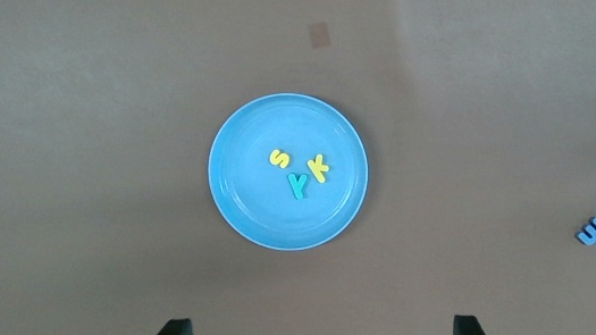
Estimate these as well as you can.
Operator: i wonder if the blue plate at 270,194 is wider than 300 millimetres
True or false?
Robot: false
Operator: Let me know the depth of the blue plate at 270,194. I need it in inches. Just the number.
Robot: 22
